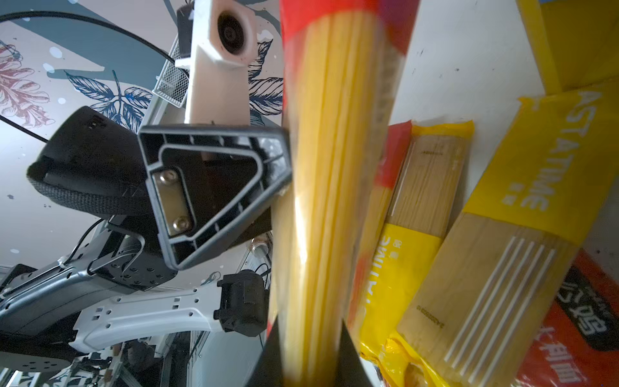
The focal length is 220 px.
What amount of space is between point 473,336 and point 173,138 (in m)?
0.228

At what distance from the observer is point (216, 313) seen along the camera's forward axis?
338 mm

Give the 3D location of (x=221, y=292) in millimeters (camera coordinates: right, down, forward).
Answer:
(-143, 158, 359)

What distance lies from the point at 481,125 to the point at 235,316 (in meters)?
0.432

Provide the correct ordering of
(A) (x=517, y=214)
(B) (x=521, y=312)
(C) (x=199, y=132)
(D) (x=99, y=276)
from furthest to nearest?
(D) (x=99, y=276) → (A) (x=517, y=214) → (B) (x=521, y=312) → (C) (x=199, y=132)

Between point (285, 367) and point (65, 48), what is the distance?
0.658 metres

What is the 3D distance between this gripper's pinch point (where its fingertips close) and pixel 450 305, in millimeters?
151

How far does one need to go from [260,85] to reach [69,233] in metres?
0.561

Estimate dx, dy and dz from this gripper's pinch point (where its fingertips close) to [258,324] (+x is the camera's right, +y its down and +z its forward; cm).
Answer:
(-8.0, 15.6, 26.1)

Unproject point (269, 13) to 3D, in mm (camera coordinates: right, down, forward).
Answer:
(-97, -413, 543)

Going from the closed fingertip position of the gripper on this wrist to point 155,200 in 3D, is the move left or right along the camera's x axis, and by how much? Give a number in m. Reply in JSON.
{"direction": "left", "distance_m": 0.068}

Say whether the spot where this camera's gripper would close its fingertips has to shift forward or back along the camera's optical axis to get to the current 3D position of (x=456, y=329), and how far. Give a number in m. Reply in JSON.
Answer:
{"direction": "forward", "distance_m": 0.074}

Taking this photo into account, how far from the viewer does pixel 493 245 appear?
18.3 centimetres

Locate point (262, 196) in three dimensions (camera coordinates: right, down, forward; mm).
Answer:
(-16, 2, 79)

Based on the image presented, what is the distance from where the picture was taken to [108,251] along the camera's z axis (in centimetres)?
22.5

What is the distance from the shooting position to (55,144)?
0.446 feet

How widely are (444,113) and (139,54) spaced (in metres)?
0.607

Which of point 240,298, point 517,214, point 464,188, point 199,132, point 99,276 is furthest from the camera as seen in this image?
point 240,298

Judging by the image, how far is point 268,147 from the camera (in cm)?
7.4

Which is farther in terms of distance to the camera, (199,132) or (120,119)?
(120,119)

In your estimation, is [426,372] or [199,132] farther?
[426,372]

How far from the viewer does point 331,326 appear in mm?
59

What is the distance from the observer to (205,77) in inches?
5.02

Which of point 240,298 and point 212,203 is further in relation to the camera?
point 240,298

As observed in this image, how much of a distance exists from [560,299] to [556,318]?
0.044 feet

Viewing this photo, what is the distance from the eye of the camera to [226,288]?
365mm

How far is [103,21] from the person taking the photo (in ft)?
1.410
